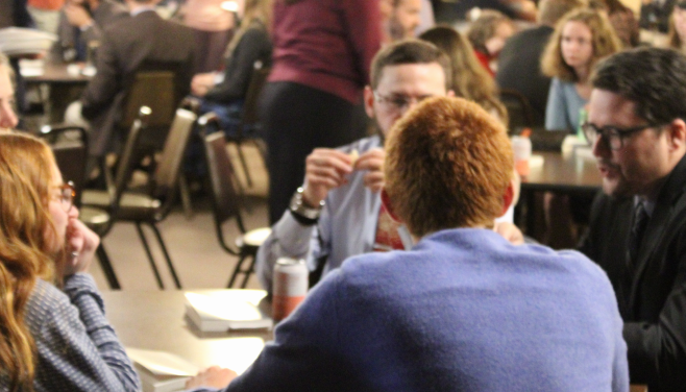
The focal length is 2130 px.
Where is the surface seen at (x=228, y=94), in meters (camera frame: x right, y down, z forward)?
(-0.73, -0.65, 13.55)

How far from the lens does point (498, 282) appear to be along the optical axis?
9.15 feet

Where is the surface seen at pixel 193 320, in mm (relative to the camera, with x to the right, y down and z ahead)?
(-335, 279, 4753)

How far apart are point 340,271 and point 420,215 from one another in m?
0.20

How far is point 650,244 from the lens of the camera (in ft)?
14.3

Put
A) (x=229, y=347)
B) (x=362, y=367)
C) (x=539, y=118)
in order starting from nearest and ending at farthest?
(x=362, y=367)
(x=229, y=347)
(x=539, y=118)

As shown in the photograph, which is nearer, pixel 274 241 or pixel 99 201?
pixel 274 241

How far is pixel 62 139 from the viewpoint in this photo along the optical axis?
1269 centimetres

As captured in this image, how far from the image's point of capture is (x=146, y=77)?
11.7m

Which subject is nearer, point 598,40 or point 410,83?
point 410,83

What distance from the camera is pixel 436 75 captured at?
5691mm

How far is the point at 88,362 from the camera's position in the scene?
3.36 metres

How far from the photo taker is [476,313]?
2.74 meters

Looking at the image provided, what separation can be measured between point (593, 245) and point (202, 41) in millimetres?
9764

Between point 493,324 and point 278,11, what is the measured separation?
244 inches

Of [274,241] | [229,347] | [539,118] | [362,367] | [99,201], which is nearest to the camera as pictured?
[362,367]

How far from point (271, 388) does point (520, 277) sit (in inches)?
15.5

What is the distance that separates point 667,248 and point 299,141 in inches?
184

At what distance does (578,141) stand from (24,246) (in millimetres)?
6168

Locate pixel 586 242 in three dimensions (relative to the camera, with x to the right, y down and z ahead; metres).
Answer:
(0.64, 0.12, 5.56)

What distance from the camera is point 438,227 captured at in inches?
116

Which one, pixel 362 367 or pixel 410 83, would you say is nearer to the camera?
pixel 362 367

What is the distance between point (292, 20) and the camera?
343 inches
